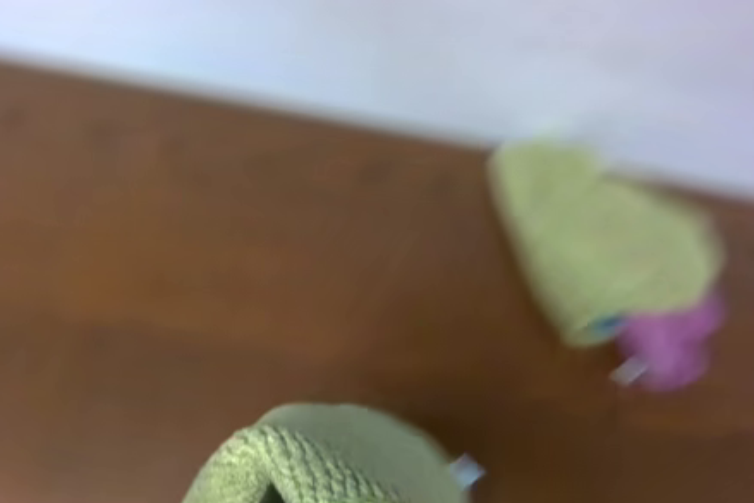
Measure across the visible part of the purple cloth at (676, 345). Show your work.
Physical span ≈ 7.0 cm
Opposite edges: (667, 312), (687, 383)
Span in the image = √((687 − 667)² + (383 − 312)²) = 74 px
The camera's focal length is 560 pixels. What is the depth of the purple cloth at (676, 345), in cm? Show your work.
Distance = focal length × physical span ÷ span in the image = 560 × 7.0 ÷ 74 = 53.0 cm
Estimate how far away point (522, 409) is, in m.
0.52
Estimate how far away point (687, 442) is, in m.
0.52
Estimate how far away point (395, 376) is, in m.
0.53
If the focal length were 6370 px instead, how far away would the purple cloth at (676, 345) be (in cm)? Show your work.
Distance = focal length × physical span ÷ span in the image = 6370 × 7.0 ÷ 74 = 602.6 cm
